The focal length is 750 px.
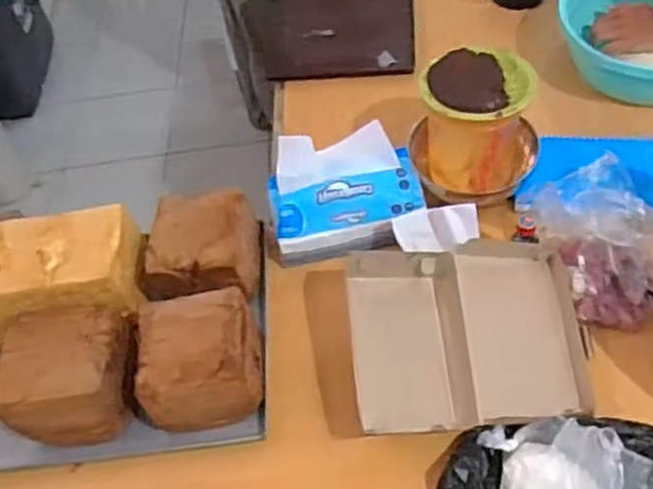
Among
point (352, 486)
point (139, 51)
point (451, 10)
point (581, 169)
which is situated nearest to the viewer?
point (352, 486)

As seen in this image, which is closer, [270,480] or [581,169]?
[270,480]

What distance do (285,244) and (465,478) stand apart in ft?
1.124

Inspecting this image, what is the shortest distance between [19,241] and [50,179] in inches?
46.84

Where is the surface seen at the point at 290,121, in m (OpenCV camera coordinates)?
(-0.051, -0.183, 1.109)

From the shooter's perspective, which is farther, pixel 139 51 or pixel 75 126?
pixel 139 51

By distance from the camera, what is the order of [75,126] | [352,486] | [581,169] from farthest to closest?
[75,126]
[581,169]
[352,486]

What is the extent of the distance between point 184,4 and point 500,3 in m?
1.603

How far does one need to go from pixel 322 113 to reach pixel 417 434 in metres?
0.529

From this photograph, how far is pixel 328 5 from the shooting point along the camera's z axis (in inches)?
48.79

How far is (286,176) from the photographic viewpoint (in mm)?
906

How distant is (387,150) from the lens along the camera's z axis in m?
0.908

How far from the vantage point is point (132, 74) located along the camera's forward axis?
2.304 m

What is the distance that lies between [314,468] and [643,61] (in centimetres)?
71.3

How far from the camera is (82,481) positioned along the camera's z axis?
0.812m

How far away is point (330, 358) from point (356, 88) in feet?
1.526

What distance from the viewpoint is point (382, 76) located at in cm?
116.8

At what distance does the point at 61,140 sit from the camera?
82.16 inches

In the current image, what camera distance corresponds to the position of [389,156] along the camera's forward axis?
0.906 metres

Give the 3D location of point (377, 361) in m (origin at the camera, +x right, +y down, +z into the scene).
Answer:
(0.056, 0.124, 0.798)

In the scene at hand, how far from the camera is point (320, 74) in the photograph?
3.850ft

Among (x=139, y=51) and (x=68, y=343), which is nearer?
(x=68, y=343)

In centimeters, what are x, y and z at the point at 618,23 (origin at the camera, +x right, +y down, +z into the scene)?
(41.1, -31.1, 100.9)
